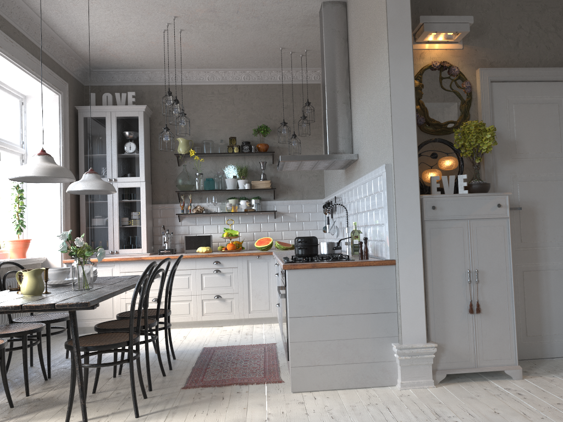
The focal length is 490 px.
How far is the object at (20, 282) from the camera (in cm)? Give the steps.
Endpoints: (25, 269), (20, 294)
True span ~ 17.3 cm
Span in the image = sqrt((25 - 20)**2 + (294 - 269)**2) = 25 px
Depth = focal length * true span / span in the image = 490 * 17.3 / 25 = 339.1 cm
